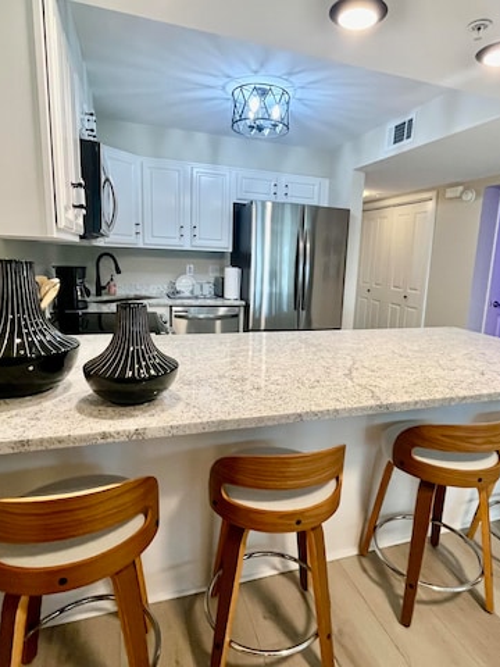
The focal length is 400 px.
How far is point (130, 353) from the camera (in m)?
1.087
